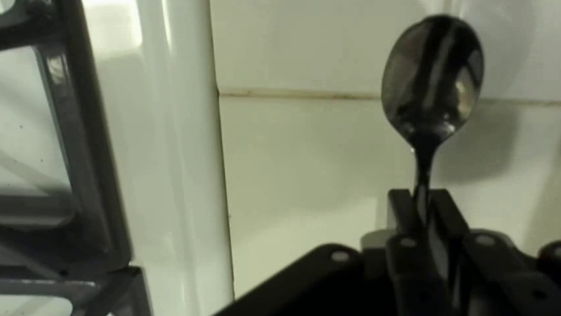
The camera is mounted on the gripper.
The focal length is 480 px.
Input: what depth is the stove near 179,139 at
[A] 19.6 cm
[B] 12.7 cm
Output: A
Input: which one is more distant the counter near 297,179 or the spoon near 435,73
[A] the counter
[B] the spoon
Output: A
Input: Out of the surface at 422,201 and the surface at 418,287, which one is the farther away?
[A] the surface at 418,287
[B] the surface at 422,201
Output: B
